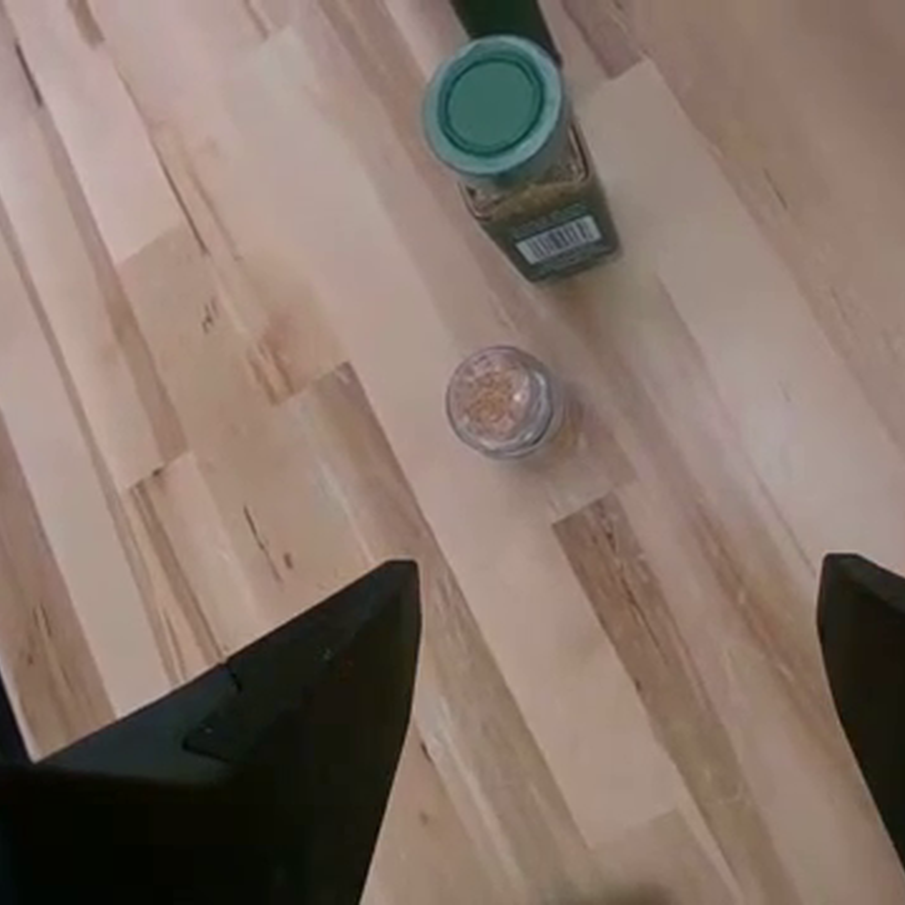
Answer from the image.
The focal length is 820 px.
### How far forward must the end effector still travel before its fingertips draw level with the green-lidded jar?
6.7 inches

### left or right for the green-lidded jar
Left

### Along the gripper frame's vertical axis, how far is the green-lidded jar from where the gripper points?
2.6 inches up

